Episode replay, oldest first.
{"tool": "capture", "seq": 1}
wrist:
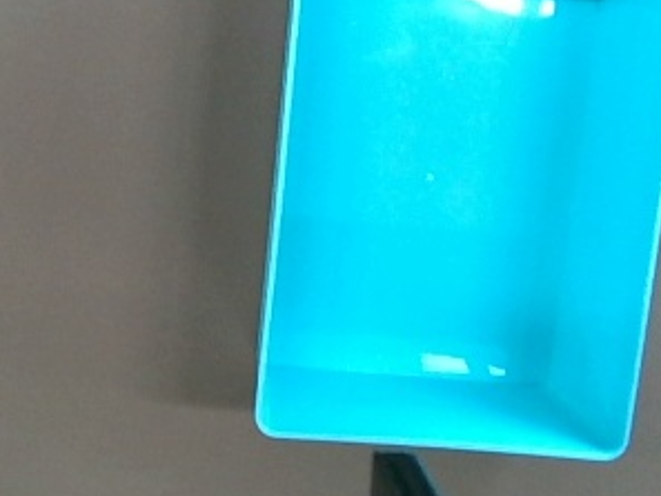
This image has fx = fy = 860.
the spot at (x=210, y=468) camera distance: 26.4 inches
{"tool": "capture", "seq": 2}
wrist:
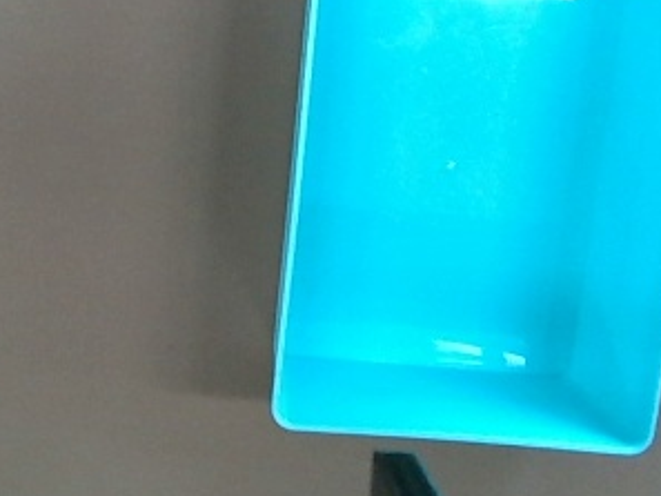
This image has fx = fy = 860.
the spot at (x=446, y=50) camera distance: 24.2 inches
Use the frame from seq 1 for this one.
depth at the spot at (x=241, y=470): 26.6 inches
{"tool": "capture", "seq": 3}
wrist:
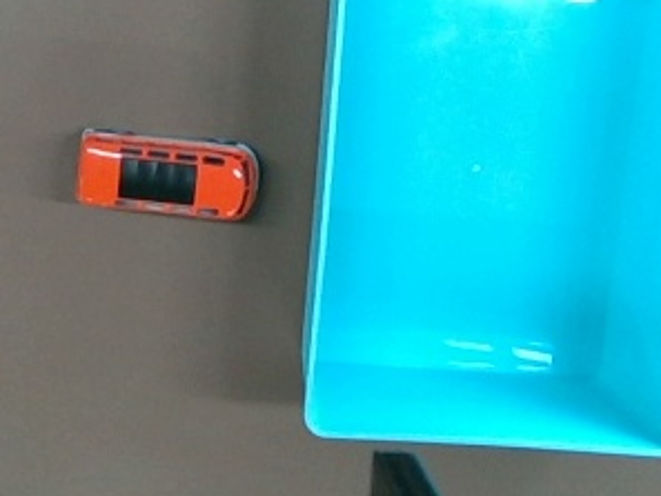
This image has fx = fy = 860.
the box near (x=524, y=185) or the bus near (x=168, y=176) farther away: The box
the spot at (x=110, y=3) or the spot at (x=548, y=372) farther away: The spot at (x=548, y=372)
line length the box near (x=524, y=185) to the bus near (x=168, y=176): 10.2 inches
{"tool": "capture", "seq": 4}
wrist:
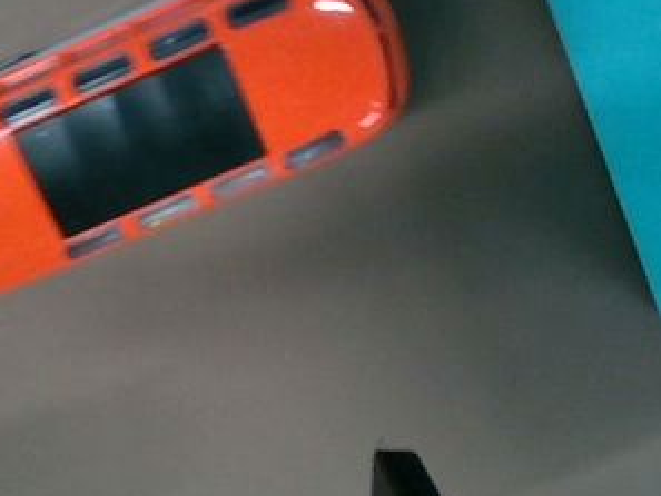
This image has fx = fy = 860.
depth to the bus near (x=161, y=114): 7.2 inches
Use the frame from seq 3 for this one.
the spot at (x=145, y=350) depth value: 25.1 inches
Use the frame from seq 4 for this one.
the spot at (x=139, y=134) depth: 7.2 inches
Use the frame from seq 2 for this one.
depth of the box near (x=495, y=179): 25.3 inches
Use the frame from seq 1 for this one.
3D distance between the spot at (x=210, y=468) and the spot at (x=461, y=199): 10.9 inches
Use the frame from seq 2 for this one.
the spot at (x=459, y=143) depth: 24.9 inches
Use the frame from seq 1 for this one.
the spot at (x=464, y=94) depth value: 25.1 inches
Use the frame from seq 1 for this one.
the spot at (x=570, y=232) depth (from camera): 26.5 inches
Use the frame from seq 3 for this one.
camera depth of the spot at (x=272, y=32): 23.4 inches
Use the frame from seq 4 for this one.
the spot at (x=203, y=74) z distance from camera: 7.1 inches
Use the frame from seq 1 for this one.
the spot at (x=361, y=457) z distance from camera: 27.1 inches
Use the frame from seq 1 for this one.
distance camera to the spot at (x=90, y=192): 24.0 inches
